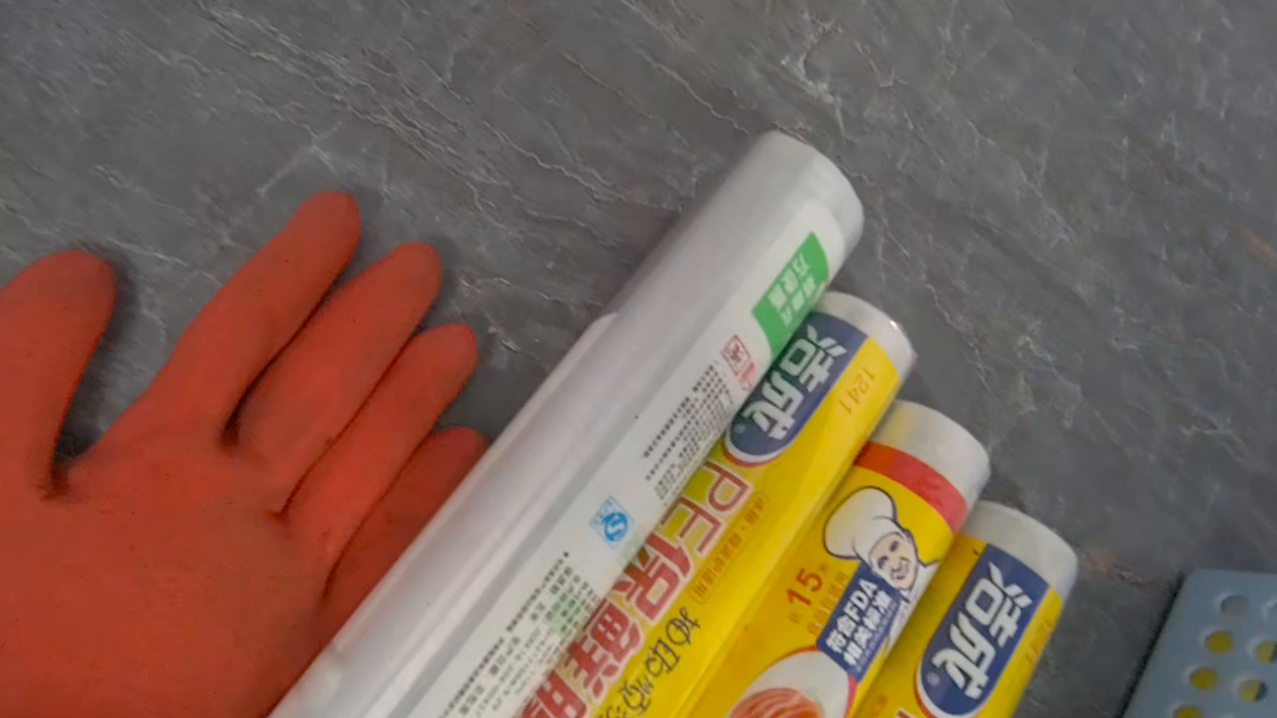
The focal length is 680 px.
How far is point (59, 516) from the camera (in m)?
0.174
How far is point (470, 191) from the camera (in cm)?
21.9
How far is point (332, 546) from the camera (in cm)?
18.8
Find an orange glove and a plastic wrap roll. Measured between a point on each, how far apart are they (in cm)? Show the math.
Orange glove: at (50, 631), depth ~ 17.1 cm
Plastic wrap roll: at (454, 639), depth ~ 16.2 cm
Difference in the image plane ~ 10.4 cm
Depth difference = 17.1 - 16.2 = 0.9 cm
Distance = sqrt(difference in the image plane**2 + depth difference**2) = sqrt(10.4**2 + 0.9**2) = 10.4 cm
